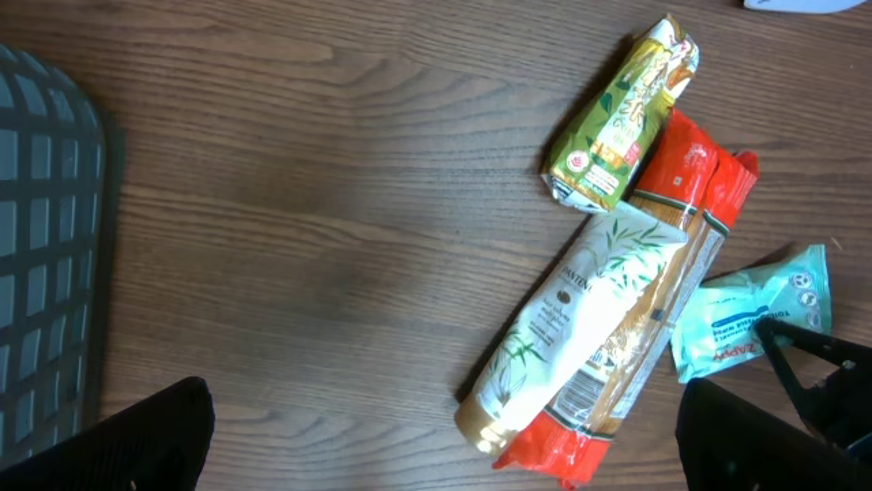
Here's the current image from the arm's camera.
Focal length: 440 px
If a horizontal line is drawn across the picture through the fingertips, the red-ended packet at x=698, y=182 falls above it.
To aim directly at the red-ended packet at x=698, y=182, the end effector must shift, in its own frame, down.
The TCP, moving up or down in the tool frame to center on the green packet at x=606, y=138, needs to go 0.006 m up.
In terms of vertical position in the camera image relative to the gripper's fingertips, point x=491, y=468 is further down.
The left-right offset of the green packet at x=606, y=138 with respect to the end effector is 0.115 m to the right.
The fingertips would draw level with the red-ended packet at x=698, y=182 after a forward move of 0.226 m.
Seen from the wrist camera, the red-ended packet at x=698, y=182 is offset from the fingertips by 0.182 m to the right.
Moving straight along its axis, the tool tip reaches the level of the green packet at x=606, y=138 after 0.231 m.
